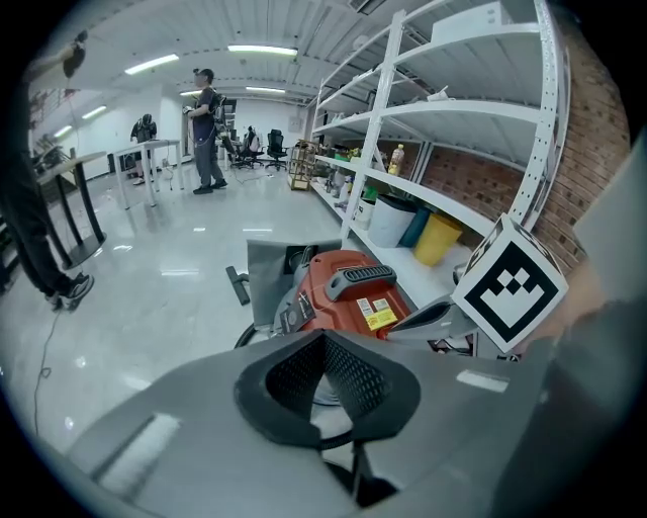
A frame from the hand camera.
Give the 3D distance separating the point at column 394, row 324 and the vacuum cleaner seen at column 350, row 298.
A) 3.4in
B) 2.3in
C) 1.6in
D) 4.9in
A

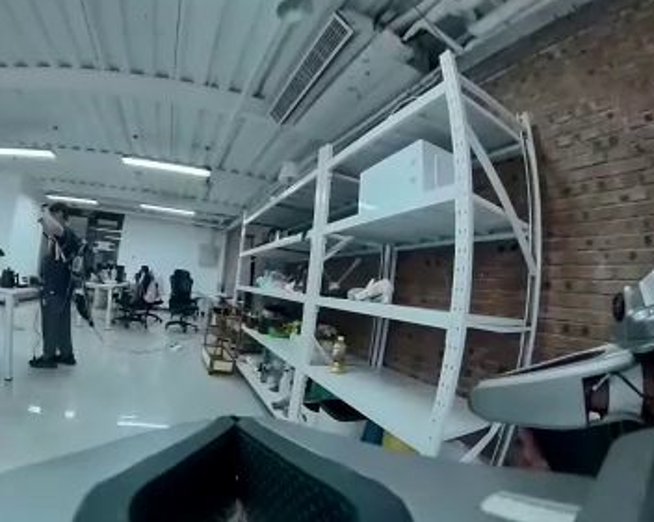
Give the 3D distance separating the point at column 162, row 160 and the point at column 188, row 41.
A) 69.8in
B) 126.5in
A

